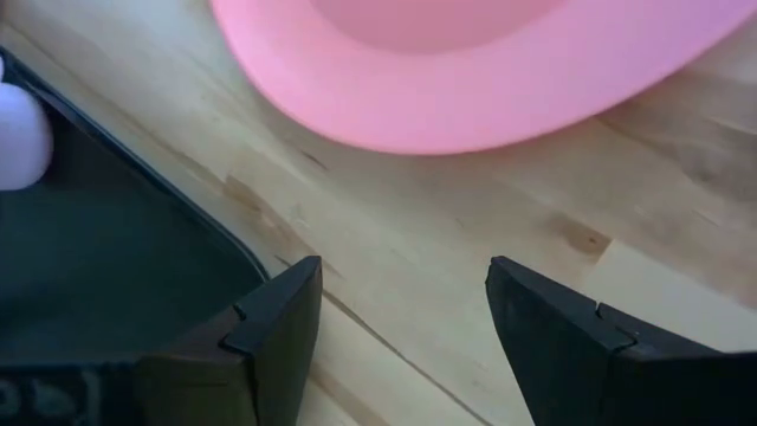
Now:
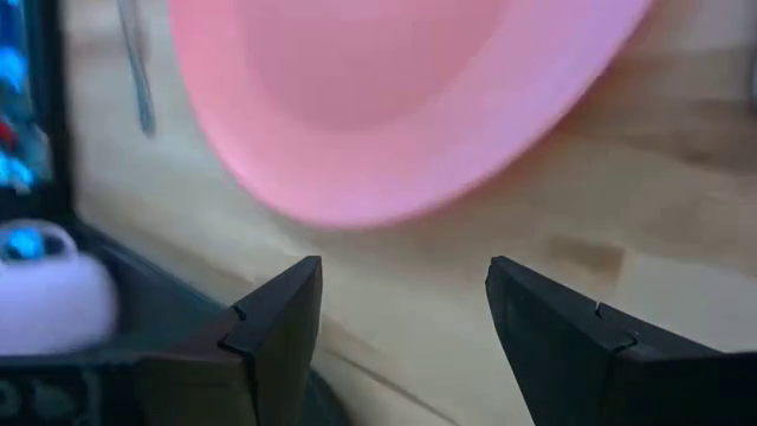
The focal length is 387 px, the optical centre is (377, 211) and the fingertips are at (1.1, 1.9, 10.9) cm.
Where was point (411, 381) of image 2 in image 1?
[372, 315]
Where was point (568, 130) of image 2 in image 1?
[604, 121]
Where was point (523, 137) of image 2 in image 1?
[563, 117]
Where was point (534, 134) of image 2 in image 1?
[575, 117]
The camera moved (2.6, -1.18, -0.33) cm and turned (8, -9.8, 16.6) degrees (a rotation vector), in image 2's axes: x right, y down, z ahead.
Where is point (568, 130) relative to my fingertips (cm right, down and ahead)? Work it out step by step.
Same point in image 1: (604, 121)
Lens distortion: small
Corrected for the turn = (604, 121) rotated by (-8, 9.8, -16.6) degrees = (660, 93)
Disparity in x = 660 - 568 = 92 px
Pixels from centre = 660 - 377 = 283 px
Depth = (focal length * move right - pixels from centre * move ahead) / disparity = (387 * 2.6 - 283 * (-0.33)) / 92 = (1006.2 - (-93.39)) / 92 = 1099.59 / 92 = 12.0 cm
Right of the camera = (x - centre x) * depth / focal length = (568 - 377) * 12.0 / 387 = 5.9 cm
Down from the camera = (y - centre y) * depth / focal length = (130 - 211) * 12.0 / 387 = -2.5 cm
From the fingertips = (right, down, depth) - fingertips = (5.9, -2.5, 12.0) - (1.1, 1.9, 10.9) = (4.8, -4.4, 1.1) cm
Between the fingers? no
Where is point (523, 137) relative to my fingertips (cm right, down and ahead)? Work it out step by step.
Same point in image 1: (563, 117)
Lens distortion: small
Corrected for the turn = (563, 117) rotated by (-8, 9.8, -16.6) degrees = (613, 104)
Disparity in x = 613 - 523 = 90 px
Pixels from centre = 613 - 377 = 236 px
Depth = (focal length * move right - pixels from centre * move ahead) / disparity = (387 * 2.6 - 236 * (-0.33)) / 90 = (1006.2 - (-77.88)) / 90 = 1084.08 / 90 = 12.0 cm
Right of the camera = (x - centre x) * depth / focal length = (523 - 377) * 12.0 / 387 = 4.5 cm
Down from the camera = (y - centre y) * depth / focal length = (137 - 211) * 12.0 / 387 = -2.3 cm
From the fingertips = (right, down, depth) - fingertips = (4.5, -2.3, 12.0) - (1.1, 1.9, 10.9) = (3.4, -4.2, 1.1) cm
Between the fingers? no
